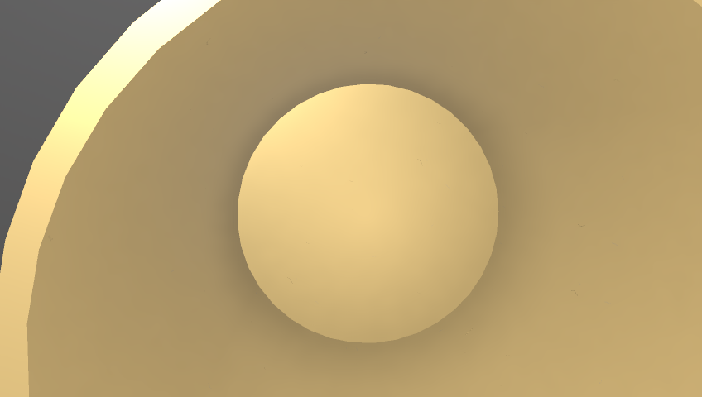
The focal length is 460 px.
How far should I advance the hand so its fingertips are level with pixel <307, 316>? Give it in mm. A rough figure will do. Say it as you would aloud.
Twenty-eight millimetres.
How far should I advance the hand so its fingertips are level with the mug? Give it in mm. A rough figure will do. Say it as you would aloud.
Forty-six millimetres.
How far should I advance the hand so its fingertips are level with pixel <275, 335>? Give it in mm. A rough figure will do. Say it as you would aloud.
Twelve millimetres.
How far should I advance the hand so its fingertips are level with pixel <487, 207>? Give it in mm. A rough figure will do. Say it as you would aloud.
Forty-seven millimetres.
Which direction and how far sideways to align the fingertips with the mug? Give it in mm. A rough figure will do. Say it as you would aloud.
Left by four millimetres.
I need to center on pixel <275, 335>. Shift left or right?
Left.
How far across, left or right, is pixel <487, 207> from the jaws? Give it in mm. A rough figure will do. Say it as you would aloud.
Right by thirty-two millimetres.
